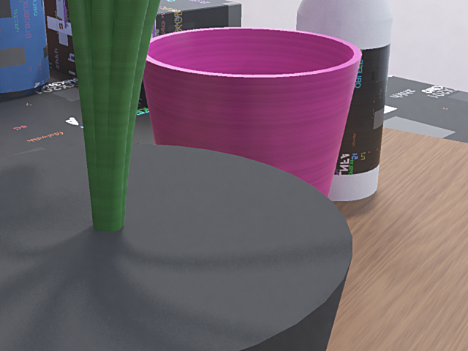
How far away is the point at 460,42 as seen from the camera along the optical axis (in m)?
2.735

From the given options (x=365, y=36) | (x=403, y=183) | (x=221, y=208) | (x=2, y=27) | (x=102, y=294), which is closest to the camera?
(x=102, y=294)

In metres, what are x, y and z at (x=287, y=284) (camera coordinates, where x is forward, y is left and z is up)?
(0.134, -0.010, -0.020)

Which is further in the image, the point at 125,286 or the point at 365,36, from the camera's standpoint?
the point at 365,36

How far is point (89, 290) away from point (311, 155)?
17.2cm

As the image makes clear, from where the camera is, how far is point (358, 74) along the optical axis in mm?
369

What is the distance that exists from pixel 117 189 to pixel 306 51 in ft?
0.683

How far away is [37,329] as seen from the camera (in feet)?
0.394

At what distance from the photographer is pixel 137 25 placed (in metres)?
0.136

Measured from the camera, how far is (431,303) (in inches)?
11.86

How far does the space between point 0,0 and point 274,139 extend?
334mm

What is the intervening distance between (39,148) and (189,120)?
0.213 meters

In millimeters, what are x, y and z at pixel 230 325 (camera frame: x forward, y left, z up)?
(122, 1, -24)

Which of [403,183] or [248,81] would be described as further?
[403,183]

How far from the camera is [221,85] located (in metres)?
0.269

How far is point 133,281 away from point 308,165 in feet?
0.549

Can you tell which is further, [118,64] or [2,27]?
[2,27]

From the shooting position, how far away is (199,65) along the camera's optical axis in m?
0.345

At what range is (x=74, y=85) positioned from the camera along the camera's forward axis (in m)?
0.604

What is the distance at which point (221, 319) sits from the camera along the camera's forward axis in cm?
12.3

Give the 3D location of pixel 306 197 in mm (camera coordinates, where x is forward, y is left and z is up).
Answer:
(170, -17, -5)

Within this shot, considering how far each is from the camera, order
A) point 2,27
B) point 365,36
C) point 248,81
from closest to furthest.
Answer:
1. point 248,81
2. point 365,36
3. point 2,27

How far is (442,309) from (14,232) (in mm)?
198
